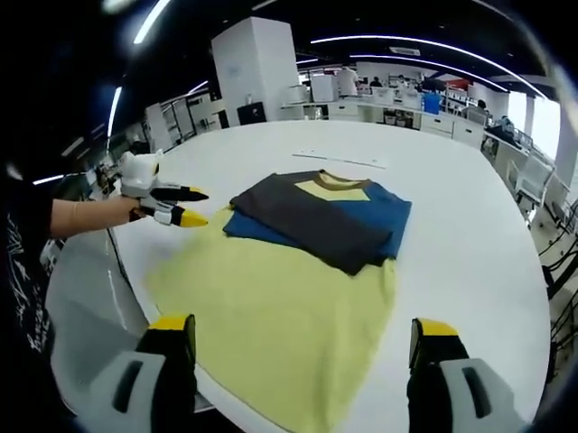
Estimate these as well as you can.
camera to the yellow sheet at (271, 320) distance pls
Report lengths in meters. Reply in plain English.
The distance between the lens and the yellow sheet at (271, 320) is 0.198m.
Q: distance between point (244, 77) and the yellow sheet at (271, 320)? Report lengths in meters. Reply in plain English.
Going straight from point (244, 77) to the yellow sheet at (271, 320) covers 3.147m.
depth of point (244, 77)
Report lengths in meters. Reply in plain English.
The depth of point (244, 77) is 2.069m.
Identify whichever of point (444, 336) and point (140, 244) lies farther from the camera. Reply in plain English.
Between point (444, 336) and point (140, 244), the object deeper in the scene is point (140, 244).
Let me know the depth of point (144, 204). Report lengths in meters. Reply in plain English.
As far as I can tell, point (144, 204) is 0.238m from the camera.
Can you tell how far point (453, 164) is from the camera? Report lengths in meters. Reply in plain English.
The estimated depth of point (453, 164) from the camera is 0.445m.
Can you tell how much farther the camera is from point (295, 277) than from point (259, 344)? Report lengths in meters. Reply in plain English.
Subtracting the depth of point (259, 344) from that of point (295, 277) gives 0.062m.
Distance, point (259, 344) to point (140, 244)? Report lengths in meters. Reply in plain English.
Measured point to point, point (259, 344) and point (140, 244) are 0.394m apart.
